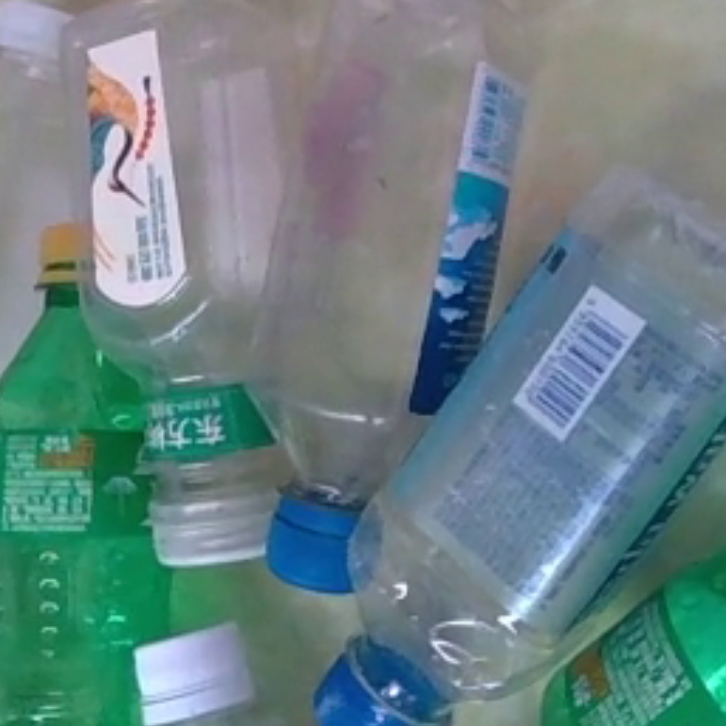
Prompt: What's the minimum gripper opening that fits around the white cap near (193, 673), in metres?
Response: 0.028 metres

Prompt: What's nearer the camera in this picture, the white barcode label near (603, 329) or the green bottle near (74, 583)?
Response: The white barcode label

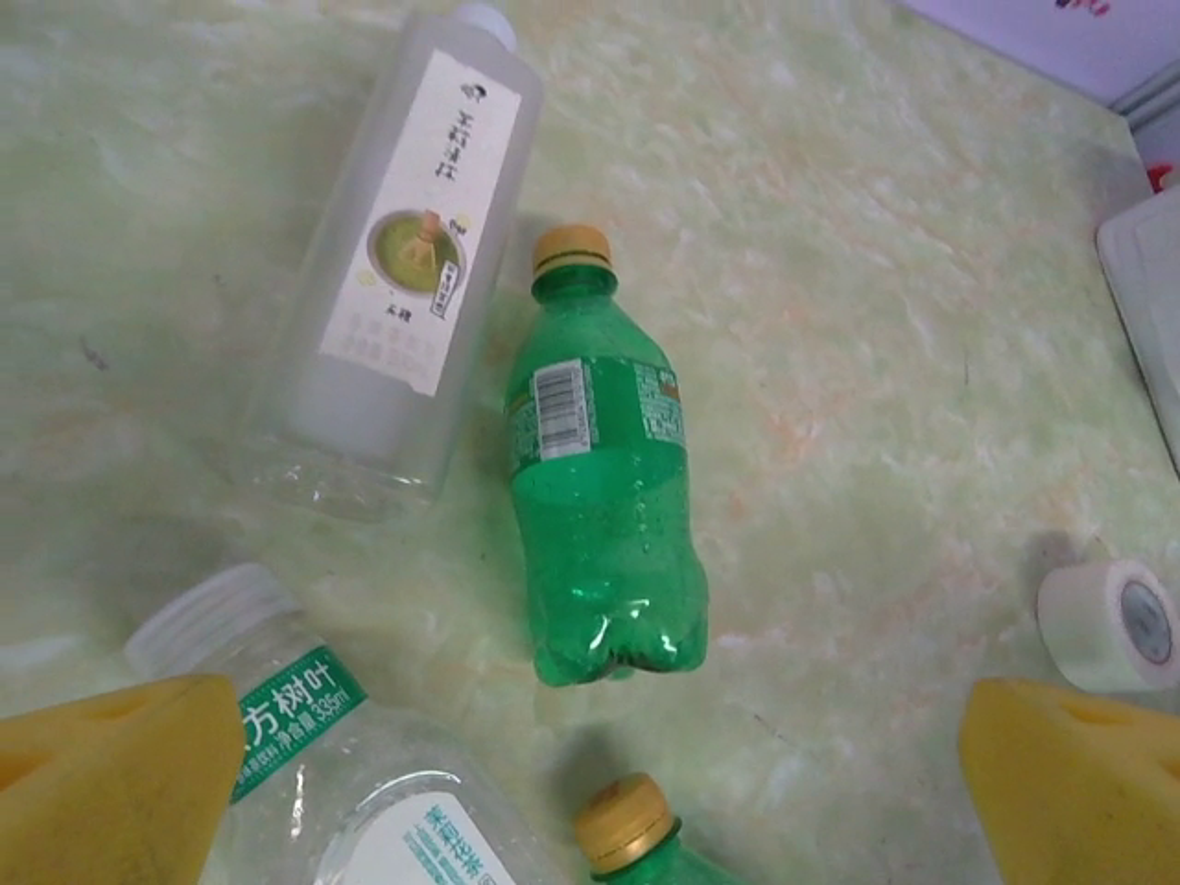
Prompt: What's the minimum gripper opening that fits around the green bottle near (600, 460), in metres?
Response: 0.056 metres

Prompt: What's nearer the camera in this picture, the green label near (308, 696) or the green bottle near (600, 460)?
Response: The green label

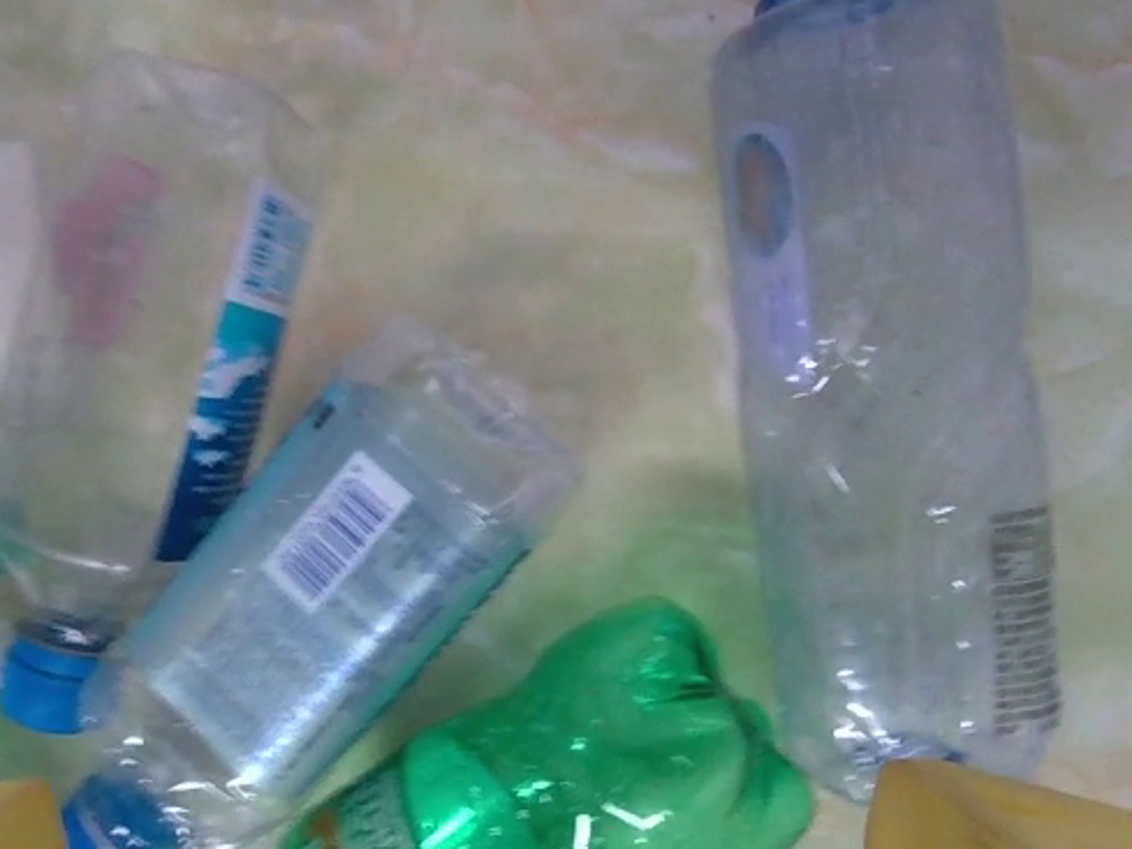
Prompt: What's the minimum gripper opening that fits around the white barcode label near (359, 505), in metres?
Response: 0.015 metres

